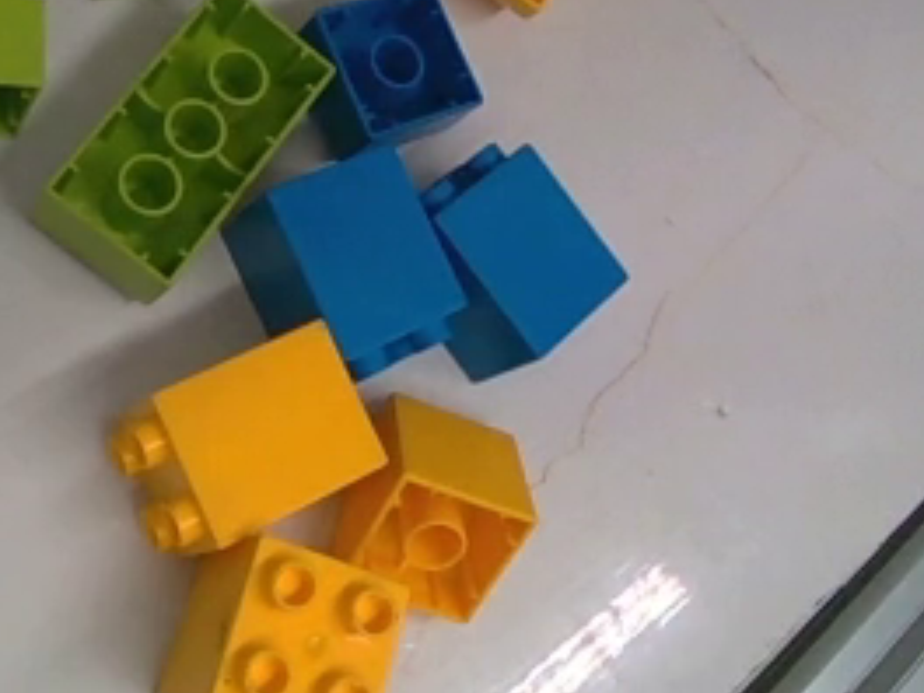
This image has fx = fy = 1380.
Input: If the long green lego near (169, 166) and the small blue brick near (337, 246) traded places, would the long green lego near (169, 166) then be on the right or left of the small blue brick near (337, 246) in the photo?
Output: right
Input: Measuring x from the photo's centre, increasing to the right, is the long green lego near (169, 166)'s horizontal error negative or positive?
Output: negative
